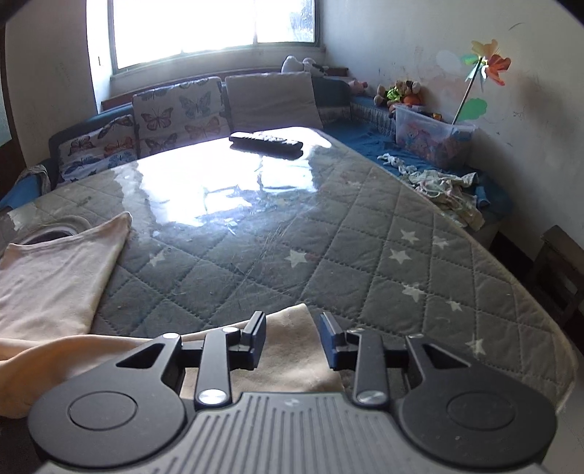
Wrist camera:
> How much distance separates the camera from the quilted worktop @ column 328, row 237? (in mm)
Estimated at 280 mm.
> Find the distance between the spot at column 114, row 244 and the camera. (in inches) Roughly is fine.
About 11 in.
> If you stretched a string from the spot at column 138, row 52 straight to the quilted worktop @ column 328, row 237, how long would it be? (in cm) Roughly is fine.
Roughly 279 cm in a straight line.
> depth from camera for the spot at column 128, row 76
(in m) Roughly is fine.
The camera is 1.72 m from the spot at column 128, row 76.
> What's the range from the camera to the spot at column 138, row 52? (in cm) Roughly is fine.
About 172 cm from the camera.
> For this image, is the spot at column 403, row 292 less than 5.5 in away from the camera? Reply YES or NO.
NO
